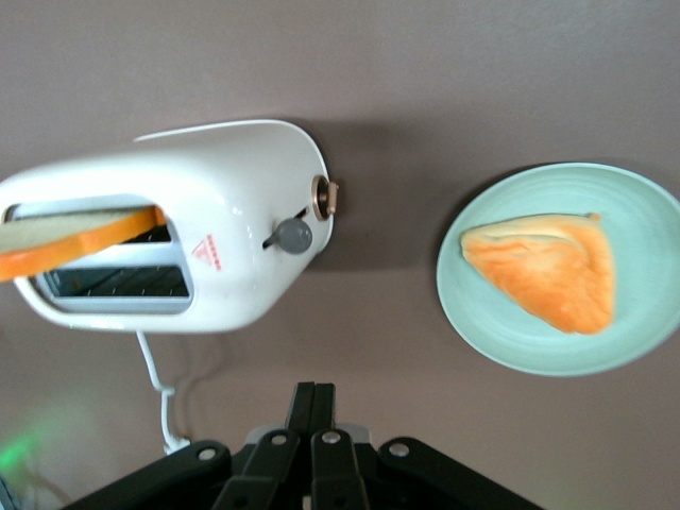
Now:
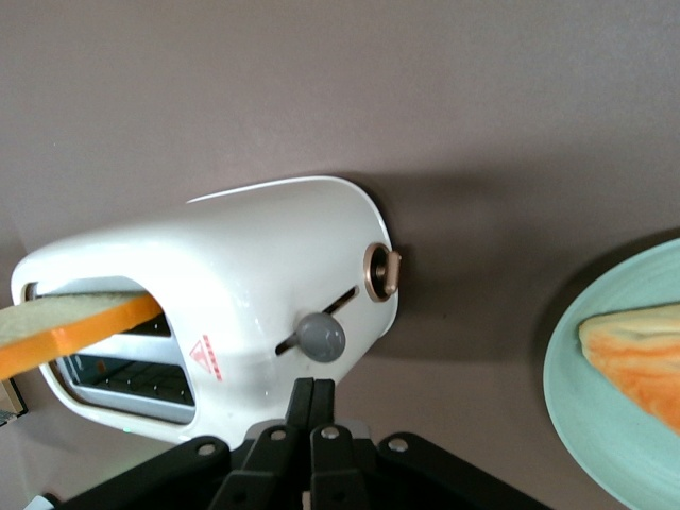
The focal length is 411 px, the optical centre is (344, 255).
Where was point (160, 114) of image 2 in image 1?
[103, 51]
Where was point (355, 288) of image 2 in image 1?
[306, 208]
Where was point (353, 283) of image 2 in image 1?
[305, 204]
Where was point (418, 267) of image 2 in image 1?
[347, 196]
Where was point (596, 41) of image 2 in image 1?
[478, 32]
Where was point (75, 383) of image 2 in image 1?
[56, 296]
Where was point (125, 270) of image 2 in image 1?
[132, 188]
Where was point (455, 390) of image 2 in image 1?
[373, 292]
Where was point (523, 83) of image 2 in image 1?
[429, 57]
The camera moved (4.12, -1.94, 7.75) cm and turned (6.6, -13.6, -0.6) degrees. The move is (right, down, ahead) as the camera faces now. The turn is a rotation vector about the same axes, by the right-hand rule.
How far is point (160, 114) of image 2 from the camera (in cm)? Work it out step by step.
In image 1: (103, 51)
Lens distortion: small
With the camera's turn undone = (103, 51) rotated by (-6.6, 13.6, 0.6) degrees = (229, 122)
Parallax in x = 229 − 160 = 69 px
Pixels from centre = 229 − 344 = -115 px
Depth = (focal length × move right − pixels from centre × move ahead) ÷ parallax = (411 × 4.12 − (-115) × 7.75) ÷ 69 = (1693.32 − (-891.25)) ÷ 69 = 2584.57 ÷ 69 = 37.5 cm
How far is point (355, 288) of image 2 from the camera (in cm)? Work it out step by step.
In image 1: (306, 208)
Lens distortion: small
With the camera's turn undone = (306, 208) rotated by (-6.6, 13.6, 0.6) degrees = (404, 256)
Parallax in x = 404 − 355 = 49 px
Pixels from centre = 404 − 344 = 60 px
Depth = (focal length × move right − pixels from centre × move ahead) ÷ parallax = (411 × 4.12 − 60 × 7.75) ÷ 49 = (1693.32 − 465) ÷ 49 = 1228.32 ÷ 49 = 25.1 cm
